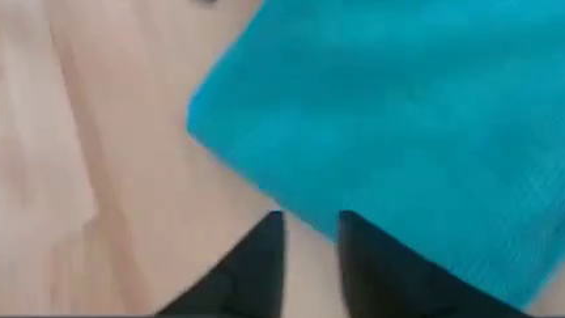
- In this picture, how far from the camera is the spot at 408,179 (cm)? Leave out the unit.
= 15.8
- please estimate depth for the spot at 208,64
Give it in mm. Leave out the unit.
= 216
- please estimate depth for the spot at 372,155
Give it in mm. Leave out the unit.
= 166
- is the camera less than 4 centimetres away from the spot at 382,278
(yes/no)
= no
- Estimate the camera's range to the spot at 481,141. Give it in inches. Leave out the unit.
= 5.9
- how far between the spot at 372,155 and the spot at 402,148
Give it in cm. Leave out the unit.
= 1.2
